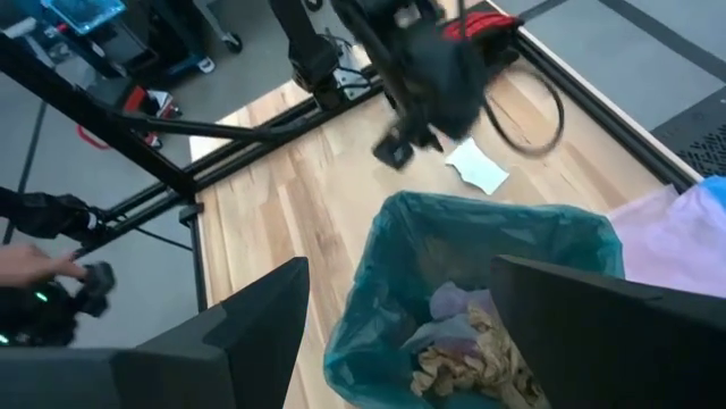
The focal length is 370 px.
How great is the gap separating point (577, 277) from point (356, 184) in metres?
0.609

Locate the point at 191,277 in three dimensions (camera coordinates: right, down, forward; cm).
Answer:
(-33.6, 13.7, 70.7)

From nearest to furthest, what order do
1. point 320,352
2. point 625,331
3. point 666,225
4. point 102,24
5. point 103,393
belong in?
point 103,393 < point 625,331 < point 666,225 < point 320,352 < point 102,24

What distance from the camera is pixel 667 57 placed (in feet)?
4.822

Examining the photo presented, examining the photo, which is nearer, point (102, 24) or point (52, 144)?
point (102, 24)

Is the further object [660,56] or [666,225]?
[660,56]

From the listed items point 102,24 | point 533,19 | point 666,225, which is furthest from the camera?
point 102,24

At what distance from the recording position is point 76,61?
2.661m

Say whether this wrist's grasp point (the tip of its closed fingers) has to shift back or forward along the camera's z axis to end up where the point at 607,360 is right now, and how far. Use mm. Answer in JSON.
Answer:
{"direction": "back", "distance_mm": 49}

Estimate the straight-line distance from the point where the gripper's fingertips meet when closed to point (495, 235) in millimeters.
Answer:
269

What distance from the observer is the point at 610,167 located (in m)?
0.543

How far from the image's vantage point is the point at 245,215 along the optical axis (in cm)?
73.4

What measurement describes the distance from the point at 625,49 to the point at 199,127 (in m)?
1.745

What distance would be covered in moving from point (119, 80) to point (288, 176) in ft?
6.639

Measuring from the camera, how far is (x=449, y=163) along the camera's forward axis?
2.083ft

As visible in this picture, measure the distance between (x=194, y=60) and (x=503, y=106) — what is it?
8.000 ft

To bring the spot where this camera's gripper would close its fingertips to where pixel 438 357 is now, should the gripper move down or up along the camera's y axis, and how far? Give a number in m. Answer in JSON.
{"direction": "down", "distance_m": 0.133}

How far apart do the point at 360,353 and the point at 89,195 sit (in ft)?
8.409

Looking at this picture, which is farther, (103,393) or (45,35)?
(45,35)

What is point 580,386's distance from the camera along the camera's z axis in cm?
6.6

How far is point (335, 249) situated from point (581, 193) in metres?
0.393

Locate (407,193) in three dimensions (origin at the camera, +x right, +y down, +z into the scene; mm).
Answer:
(41, -12, 350)

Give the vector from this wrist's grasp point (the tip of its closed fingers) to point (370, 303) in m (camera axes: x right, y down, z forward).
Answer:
(-0.005, 0.073, 0.237)

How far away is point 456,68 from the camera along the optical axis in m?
0.344

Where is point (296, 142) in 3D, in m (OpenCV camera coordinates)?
(-0.145, -0.137, 0.785)

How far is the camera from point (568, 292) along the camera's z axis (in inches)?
2.91

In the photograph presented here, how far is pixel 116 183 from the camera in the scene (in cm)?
220.0
